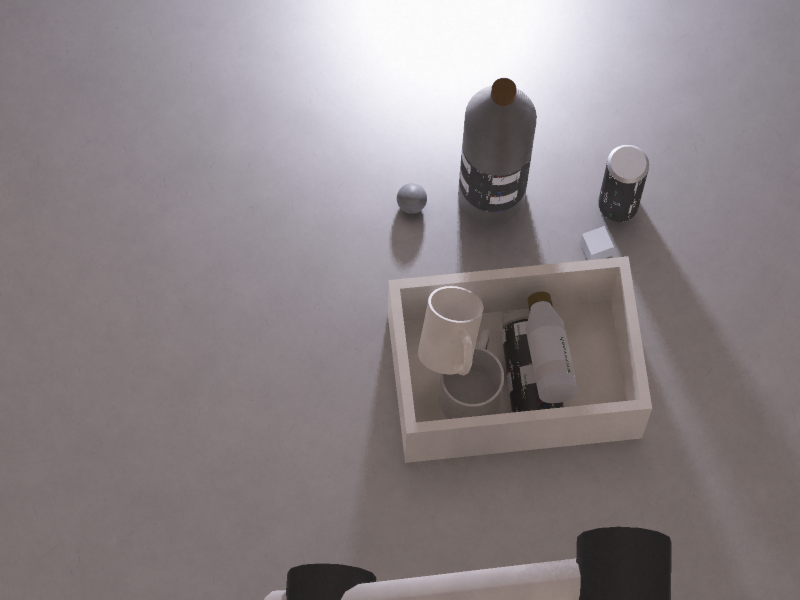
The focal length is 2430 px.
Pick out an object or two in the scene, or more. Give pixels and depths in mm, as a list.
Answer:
- bottle (549, 351): 2971 mm
- block (597, 244): 3120 mm

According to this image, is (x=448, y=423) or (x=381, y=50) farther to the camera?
(x=381, y=50)

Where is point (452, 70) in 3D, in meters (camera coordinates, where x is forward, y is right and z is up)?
(3.241, 0.070, 0.306)

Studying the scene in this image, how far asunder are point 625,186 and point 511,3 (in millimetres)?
367

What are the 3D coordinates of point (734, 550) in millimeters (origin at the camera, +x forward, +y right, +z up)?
(3010, 414, -310)

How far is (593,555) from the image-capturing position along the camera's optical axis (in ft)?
8.39

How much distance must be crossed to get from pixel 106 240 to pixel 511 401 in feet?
1.87

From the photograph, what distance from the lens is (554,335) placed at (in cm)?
298.4

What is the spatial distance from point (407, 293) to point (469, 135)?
21.5cm

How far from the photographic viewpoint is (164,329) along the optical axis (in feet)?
10.19

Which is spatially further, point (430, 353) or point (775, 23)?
point (775, 23)

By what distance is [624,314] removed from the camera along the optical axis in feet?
9.89

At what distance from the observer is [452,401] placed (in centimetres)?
299.0

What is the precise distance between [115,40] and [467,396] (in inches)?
26.98

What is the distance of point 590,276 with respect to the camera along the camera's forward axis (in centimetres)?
303.4

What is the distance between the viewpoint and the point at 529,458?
304.9 cm

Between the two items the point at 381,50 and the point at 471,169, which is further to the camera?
the point at 381,50

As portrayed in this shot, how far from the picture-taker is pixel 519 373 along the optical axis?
9.923 feet
